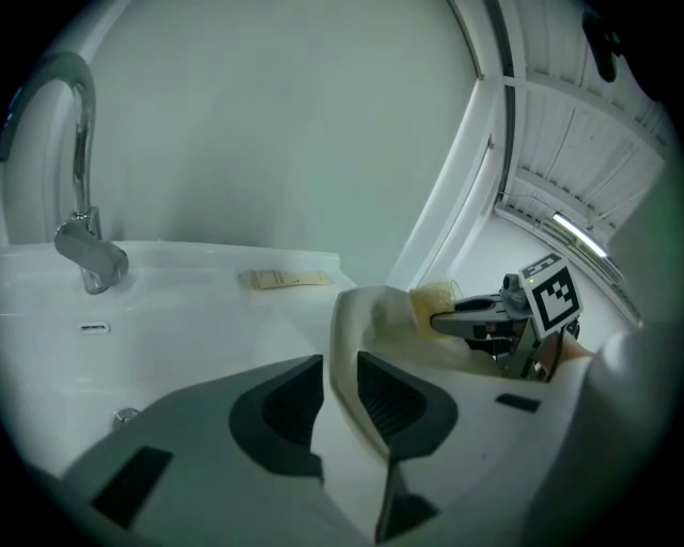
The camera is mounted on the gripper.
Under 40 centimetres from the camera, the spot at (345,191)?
no
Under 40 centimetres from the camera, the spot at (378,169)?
no
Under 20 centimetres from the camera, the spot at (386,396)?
yes
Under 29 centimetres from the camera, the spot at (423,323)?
yes
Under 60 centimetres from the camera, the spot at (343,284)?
yes
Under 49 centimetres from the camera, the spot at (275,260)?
yes
